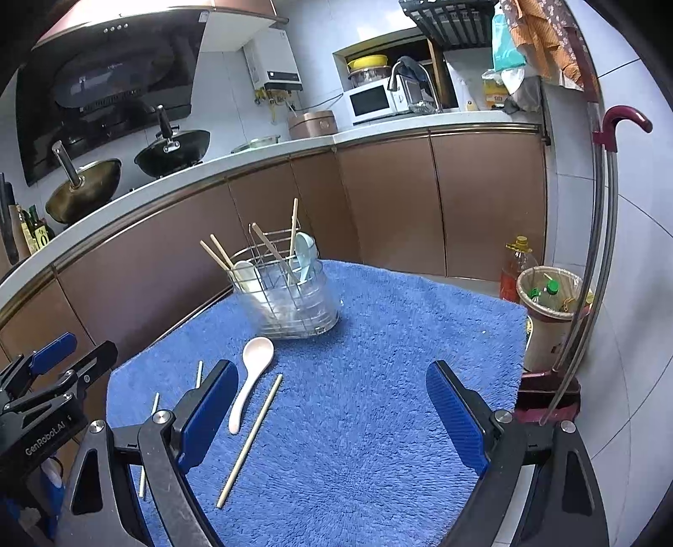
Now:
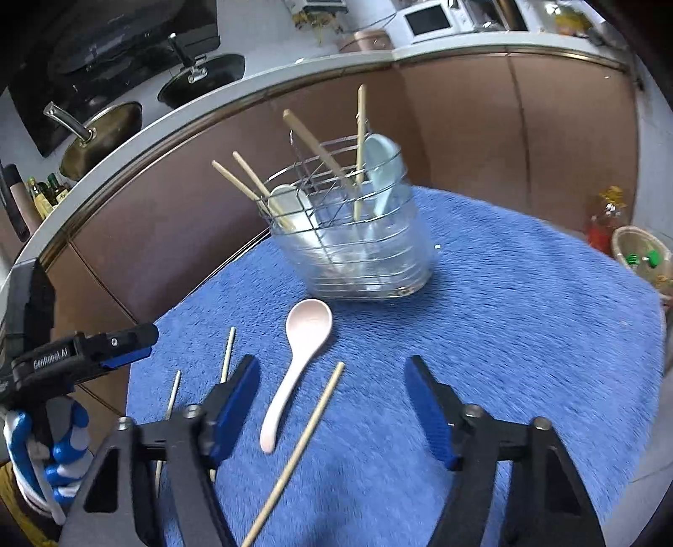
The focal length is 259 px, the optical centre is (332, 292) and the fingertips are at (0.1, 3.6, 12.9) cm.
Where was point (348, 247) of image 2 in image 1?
[283, 302]
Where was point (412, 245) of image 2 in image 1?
[323, 299]
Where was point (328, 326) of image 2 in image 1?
[271, 354]
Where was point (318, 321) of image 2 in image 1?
[265, 349]
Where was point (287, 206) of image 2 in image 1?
[246, 275]
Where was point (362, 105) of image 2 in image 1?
[297, 211]
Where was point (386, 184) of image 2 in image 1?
[307, 263]
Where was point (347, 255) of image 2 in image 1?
[283, 307]
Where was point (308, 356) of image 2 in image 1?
[258, 373]
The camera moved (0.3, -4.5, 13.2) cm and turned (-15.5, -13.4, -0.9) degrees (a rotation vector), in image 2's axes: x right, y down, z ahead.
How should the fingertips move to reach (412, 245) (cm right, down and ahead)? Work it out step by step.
Same point in image 1: (323, 299)
Lens distortion: too large to triangulate
Depth ~ 21.0 cm
Right of the camera ~ 6.8 cm
Down from the camera ~ -4.0 cm
Offset = (right, down, depth) - fingertips = (6.8, -4.0, 21.0) - (0.1, 3.6, 12.9) = (6.7, -7.6, 8.1) cm
Is that point where the fingertips would close? no
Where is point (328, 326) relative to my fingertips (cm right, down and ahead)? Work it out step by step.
Same point in image 1: (271, 354)
Lens distortion: small
Corrected for the turn = (271, 354) rotated by (15.5, 13.4, 0.9) degrees = (333, 281)
Parallax in y = 281 - 326 = -45 px
Pixels from centre = 281 - 292 = -11 px
Depth = (focal length * move down - pixels from centre * move ahead) / parallax = (259 * (-4.5) - (-11) * 13.2) / (-45) = (-1165.5 - (-145.2)) / (-45) = -1020.3 / (-45) = 22.7 cm
Right of the camera = (x - centre x) * depth / focal length = (328 - 332) * 22.7 / 259 = -0.4 cm
Down from the camera = (y - centre y) * depth / focal length = (326 - 292) * 22.7 / 259 = 3.0 cm
Offset = (right, down, depth) - fingertips = (-0.4, 3.0, 22.7) - (0.1, 3.6, 12.9) = (-0.5, -0.6, 9.8) cm
Is that point where the fingertips would close? no
